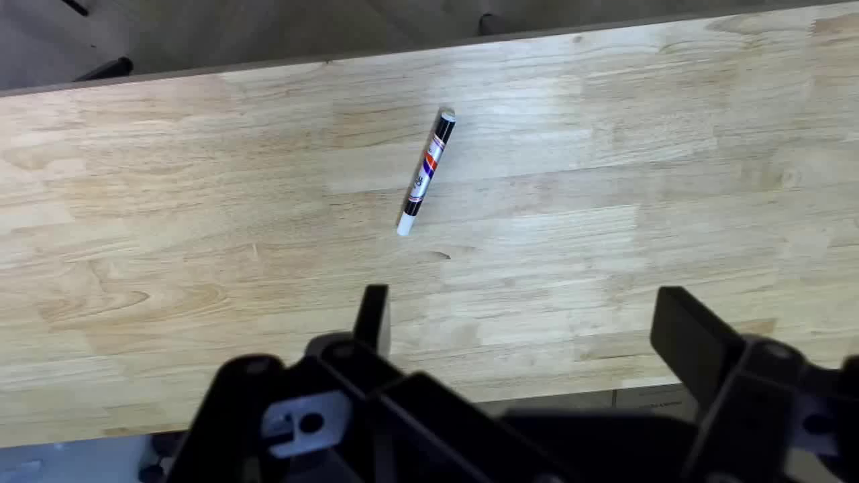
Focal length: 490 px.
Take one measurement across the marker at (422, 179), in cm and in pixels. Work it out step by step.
Actual size ≈ 14.9 cm
Edge pixels: (400, 235), (450, 110)
Size in the image = √((450 - 400)² + (235 - 110)²) = 135 px
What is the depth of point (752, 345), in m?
0.12
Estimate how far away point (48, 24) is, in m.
1.11
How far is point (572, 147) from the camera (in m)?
0.52
